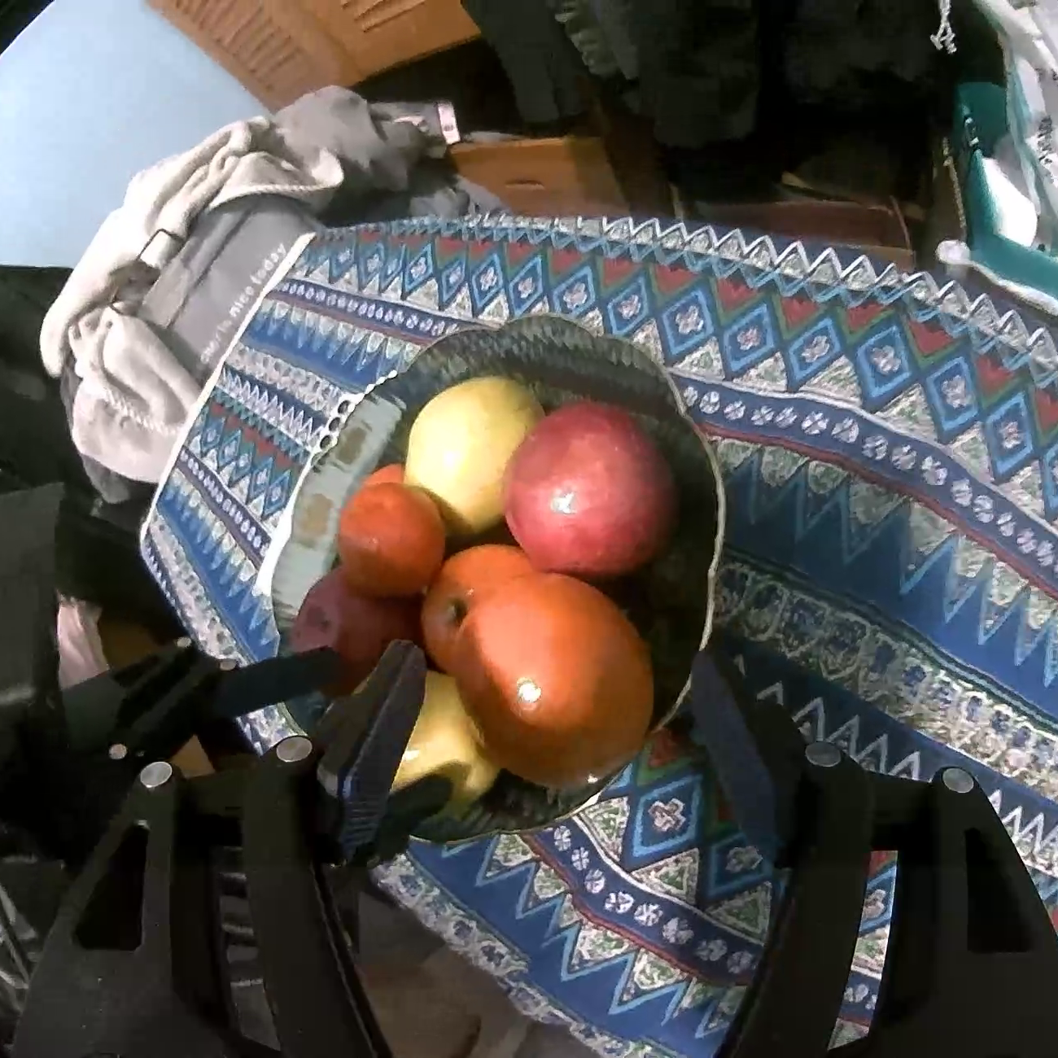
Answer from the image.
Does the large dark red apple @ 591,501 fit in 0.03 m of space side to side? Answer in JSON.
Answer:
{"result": false}
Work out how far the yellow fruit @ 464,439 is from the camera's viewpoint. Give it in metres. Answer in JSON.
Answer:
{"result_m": 0.211}
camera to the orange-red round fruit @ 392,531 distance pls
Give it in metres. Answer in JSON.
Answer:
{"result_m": 0.188}
